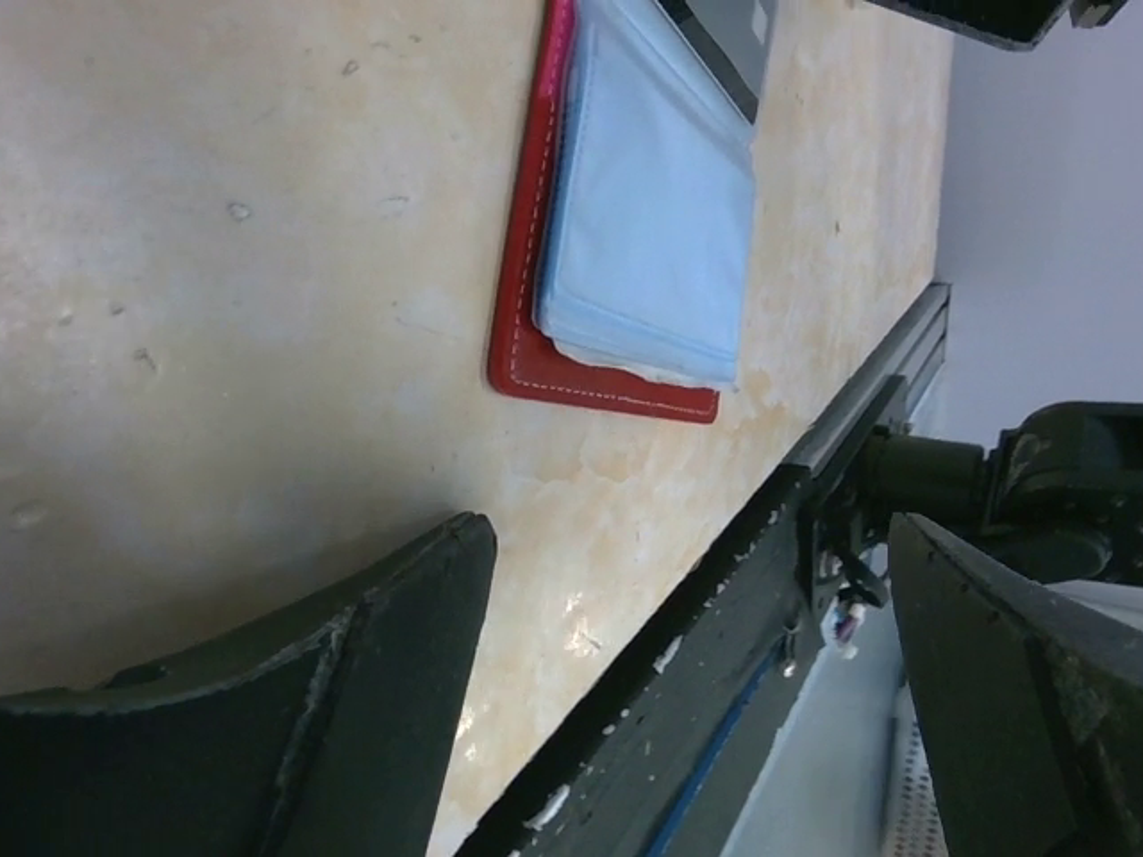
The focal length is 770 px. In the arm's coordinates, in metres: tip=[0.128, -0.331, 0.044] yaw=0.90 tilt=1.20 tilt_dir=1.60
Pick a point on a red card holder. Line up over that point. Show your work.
Red card holder: at (529, 374)
Going straight down, the gripper lands at: (521, 499)
Offset right in the picture ≈ 0.000 m
Offset up in the picture ≈ 0.028 m
Picture right, in the arm's axes = (cos(yaw), sin(yaw)) = (cos(0.90), sin(0.90)) = (0.622, 0.783)
Picture up, in the arm's axes = (-sin(yaw), cos(yaw)) = (-0.783, 0.622)
Move = offset right · picture right + offset up · picture up = 0.000 · (0.622, 0.783) + 0.028 · (-0.783, 0.622) = (-0.022, 0.017) m
Goal = tip + move = (0.128, -0.331) + (-0.022, 0.017) = (0.106, -0.314) m
Length of the move = √((-0.022)² + 0.017²) = 0.028 m
Lined up before the move (within 0.02 m)? 0.028 ≥ 0.02, so no
